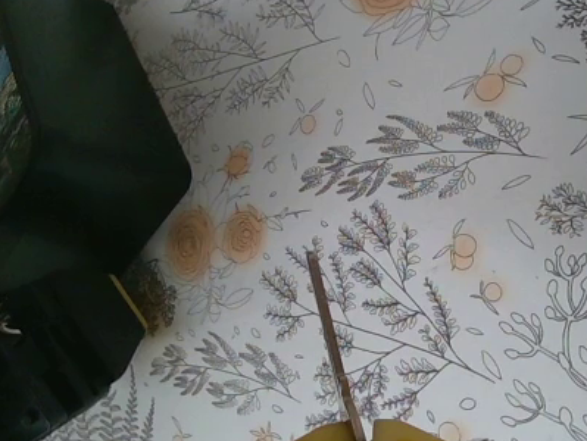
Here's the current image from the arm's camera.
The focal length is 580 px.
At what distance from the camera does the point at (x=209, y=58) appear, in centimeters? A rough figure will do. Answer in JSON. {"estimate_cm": 33}
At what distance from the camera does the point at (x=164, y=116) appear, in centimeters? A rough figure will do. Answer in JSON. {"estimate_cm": 34}
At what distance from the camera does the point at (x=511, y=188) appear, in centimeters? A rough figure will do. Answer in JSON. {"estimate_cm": 20}
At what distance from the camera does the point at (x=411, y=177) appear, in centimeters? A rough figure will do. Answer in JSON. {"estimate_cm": 23}
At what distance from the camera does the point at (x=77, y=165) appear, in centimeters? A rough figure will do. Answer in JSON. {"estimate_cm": 27}
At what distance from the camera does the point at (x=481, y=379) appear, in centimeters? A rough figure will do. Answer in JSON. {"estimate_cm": 20}
